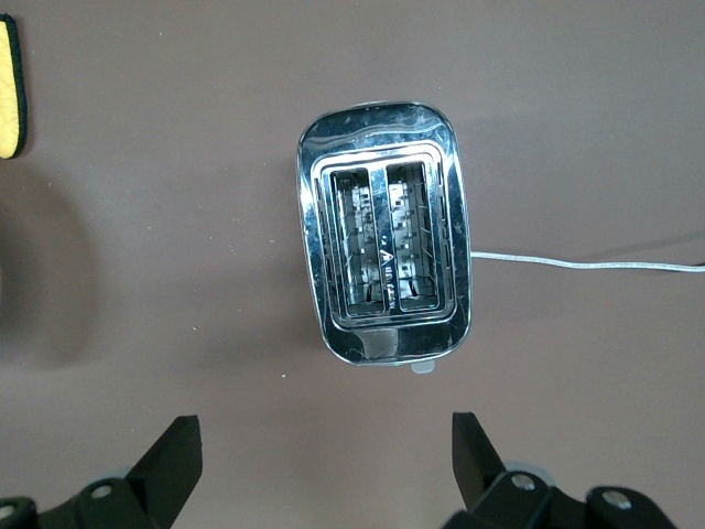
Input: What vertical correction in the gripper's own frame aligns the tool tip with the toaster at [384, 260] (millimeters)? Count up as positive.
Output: 36
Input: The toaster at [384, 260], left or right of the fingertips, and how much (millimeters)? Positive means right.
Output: 42
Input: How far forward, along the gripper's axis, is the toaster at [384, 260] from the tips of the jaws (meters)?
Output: 0.251
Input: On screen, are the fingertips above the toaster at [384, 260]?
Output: no
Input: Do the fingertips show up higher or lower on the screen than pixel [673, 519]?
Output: higher
